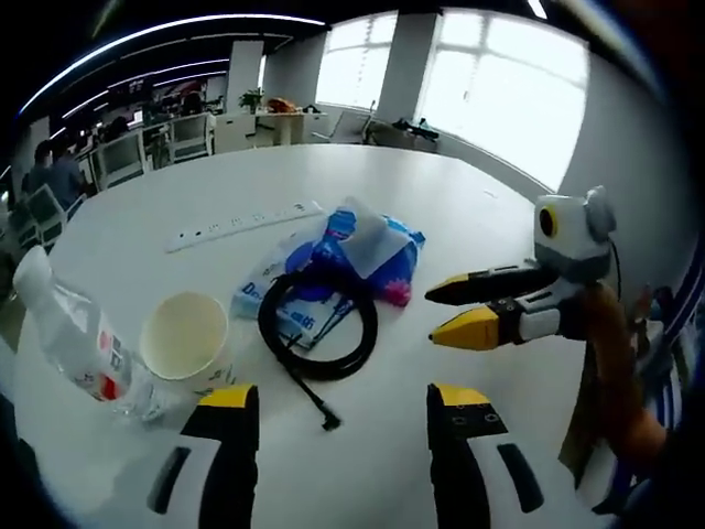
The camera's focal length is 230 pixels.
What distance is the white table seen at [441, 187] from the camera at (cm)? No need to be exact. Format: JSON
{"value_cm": 74}

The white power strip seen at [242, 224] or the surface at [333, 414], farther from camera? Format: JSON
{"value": "white power strip seen at [242, 224]"}

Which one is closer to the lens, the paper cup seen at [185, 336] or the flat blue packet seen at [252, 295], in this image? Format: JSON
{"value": "paper cup"}

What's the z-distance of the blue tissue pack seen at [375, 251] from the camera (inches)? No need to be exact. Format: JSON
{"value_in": 11}

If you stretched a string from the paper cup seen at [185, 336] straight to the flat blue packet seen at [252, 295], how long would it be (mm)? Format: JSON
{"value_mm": 96}

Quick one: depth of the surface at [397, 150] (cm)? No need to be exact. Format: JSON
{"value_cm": 117}

